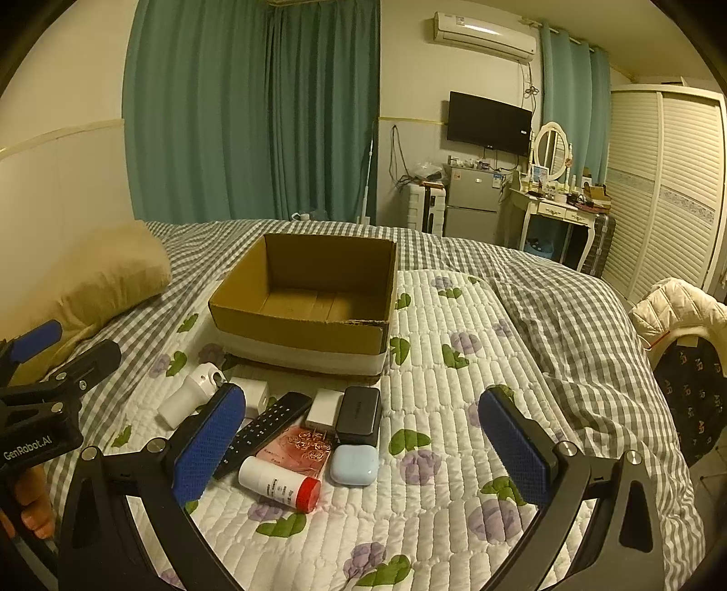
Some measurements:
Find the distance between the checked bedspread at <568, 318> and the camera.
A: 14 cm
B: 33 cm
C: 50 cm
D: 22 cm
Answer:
B
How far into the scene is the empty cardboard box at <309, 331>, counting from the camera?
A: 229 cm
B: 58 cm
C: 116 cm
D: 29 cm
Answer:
D
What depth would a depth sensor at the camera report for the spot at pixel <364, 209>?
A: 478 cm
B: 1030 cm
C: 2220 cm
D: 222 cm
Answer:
D
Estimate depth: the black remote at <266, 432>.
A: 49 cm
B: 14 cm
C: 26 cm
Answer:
C
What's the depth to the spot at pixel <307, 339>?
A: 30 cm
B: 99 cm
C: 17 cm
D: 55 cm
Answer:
A
